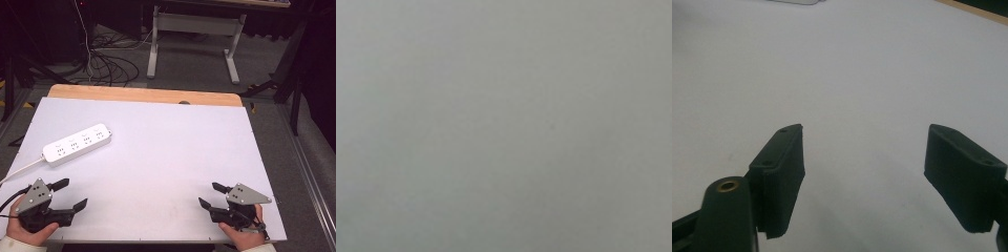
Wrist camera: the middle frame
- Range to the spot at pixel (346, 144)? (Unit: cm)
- It's about 18.3 cm away.
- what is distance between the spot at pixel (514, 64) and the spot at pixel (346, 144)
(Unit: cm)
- About 8.0 cm apart.
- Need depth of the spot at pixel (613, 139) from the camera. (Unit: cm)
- The spot at pixel (613, 139) sits about 19.8 cm away.
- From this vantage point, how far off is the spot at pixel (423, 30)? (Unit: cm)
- Around 22.6 cm.
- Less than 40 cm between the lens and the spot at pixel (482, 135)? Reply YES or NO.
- YES.
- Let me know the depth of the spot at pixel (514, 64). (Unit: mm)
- I'd estimate 218 mm.
